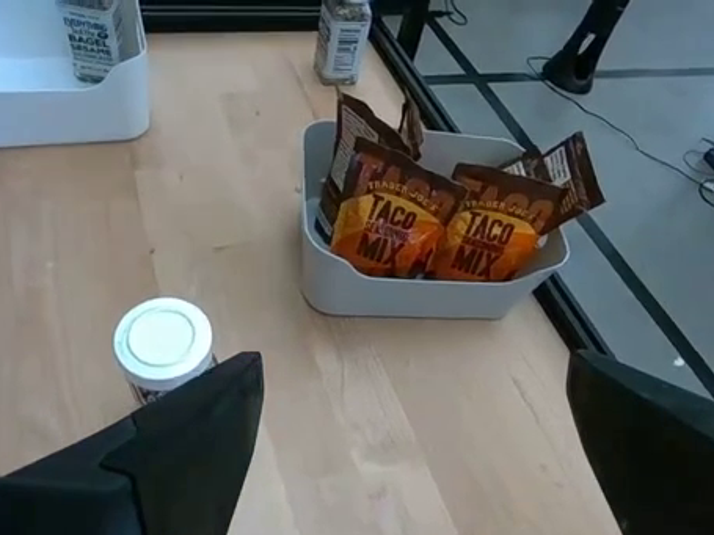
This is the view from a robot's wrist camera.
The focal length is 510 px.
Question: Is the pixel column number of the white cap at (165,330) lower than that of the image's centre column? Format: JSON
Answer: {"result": "yes"}

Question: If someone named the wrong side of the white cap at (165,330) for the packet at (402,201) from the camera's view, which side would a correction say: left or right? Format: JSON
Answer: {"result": "right"}

